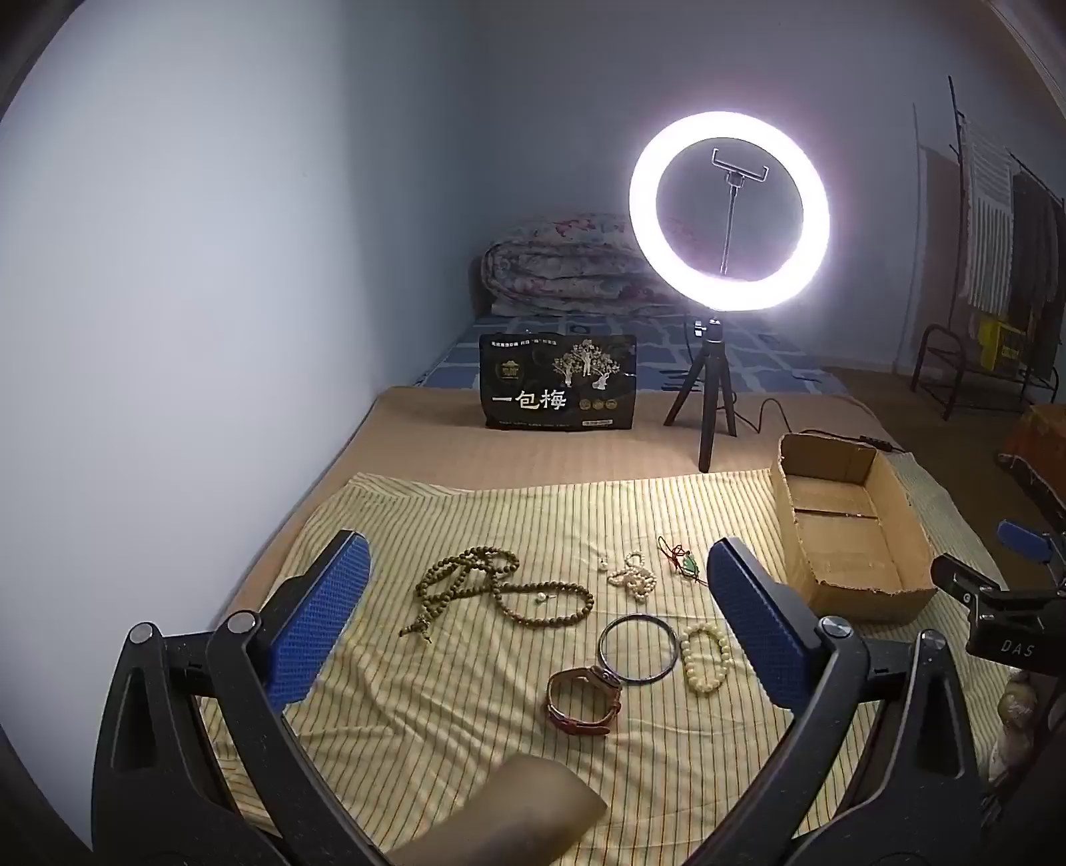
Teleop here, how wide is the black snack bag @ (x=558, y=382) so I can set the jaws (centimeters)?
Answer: 14.7
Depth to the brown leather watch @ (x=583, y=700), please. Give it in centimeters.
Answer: 26.9
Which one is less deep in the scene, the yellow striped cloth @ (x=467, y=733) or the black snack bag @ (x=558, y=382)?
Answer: yellow striped cloth
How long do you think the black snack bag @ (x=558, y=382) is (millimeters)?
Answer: 237
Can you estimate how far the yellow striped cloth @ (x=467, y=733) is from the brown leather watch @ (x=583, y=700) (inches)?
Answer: 3.8
